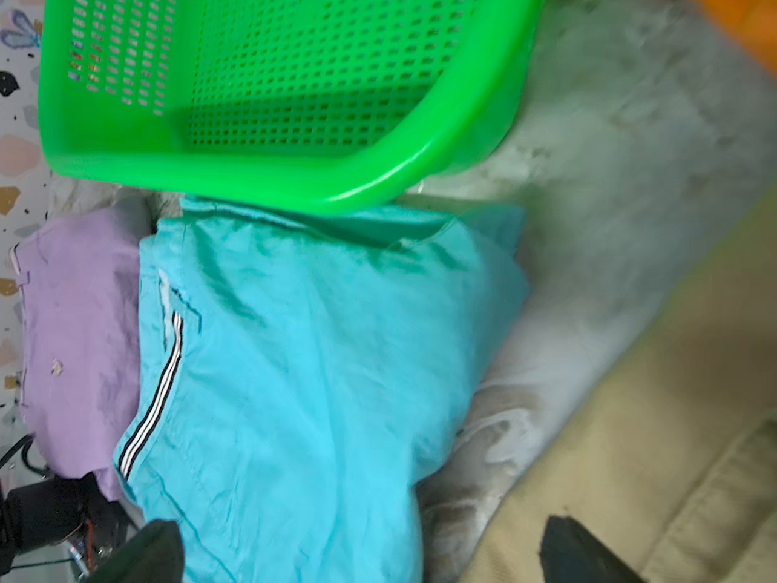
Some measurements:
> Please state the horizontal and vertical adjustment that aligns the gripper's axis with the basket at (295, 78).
50 mm left, 94 mm up
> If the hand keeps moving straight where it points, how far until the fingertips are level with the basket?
244 mm
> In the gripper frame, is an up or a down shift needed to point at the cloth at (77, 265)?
down
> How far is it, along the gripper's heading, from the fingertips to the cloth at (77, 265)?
321 mm
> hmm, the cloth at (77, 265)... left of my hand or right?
left
